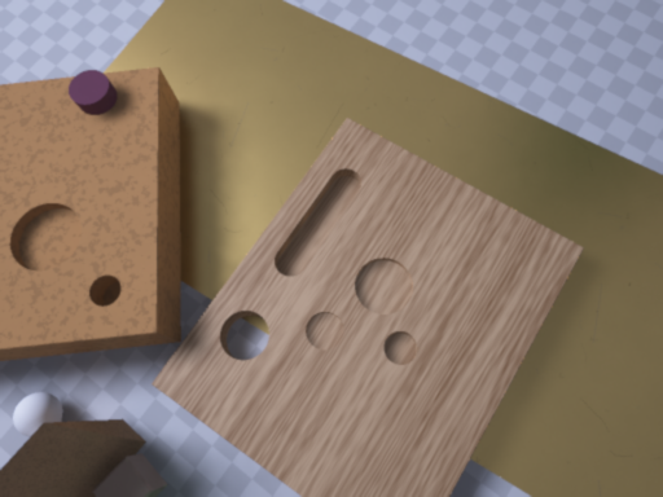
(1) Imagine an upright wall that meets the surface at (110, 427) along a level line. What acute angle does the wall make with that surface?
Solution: around 0 degrees
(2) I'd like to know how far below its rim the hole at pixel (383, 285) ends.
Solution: around 5 millimetres
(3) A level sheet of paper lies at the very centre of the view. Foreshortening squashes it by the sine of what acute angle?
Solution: around 72 degrees
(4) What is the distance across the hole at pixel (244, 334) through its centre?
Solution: around 31 millimetres
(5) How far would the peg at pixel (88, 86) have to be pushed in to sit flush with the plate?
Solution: around 13 millimetres
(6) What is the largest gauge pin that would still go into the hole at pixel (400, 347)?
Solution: around 20 millimetres
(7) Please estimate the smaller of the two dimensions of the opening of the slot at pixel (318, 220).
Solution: around 21 millimetres
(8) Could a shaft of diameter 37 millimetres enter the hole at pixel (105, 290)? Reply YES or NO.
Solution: NO
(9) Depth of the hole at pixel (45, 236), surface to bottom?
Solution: around 9 millimetres
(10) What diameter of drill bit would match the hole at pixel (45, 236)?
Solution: around 45 millimetres
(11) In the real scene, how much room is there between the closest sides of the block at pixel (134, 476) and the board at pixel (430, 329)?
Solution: around 38 millimetres
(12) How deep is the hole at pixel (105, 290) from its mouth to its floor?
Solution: around 17 millimetres
